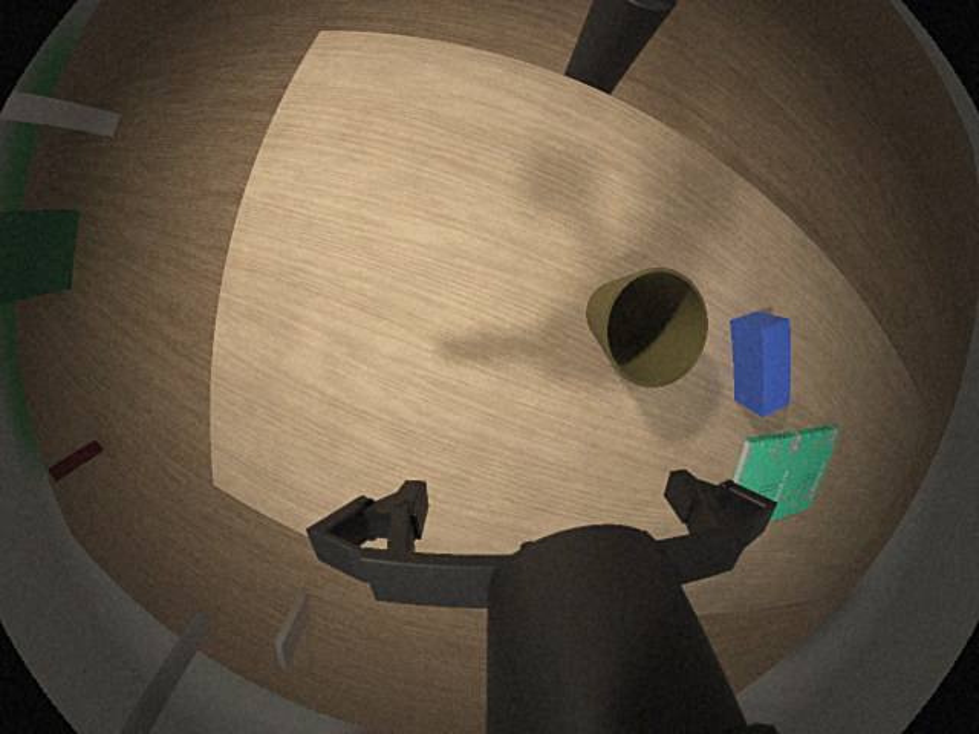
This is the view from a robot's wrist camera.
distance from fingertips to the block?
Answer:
10.8 inches
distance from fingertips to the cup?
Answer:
8.4 inches
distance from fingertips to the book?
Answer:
17.6 inches
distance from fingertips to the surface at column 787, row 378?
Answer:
12.4 inches
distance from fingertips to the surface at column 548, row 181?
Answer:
10.2 inches
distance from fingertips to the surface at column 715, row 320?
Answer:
11.3 inches
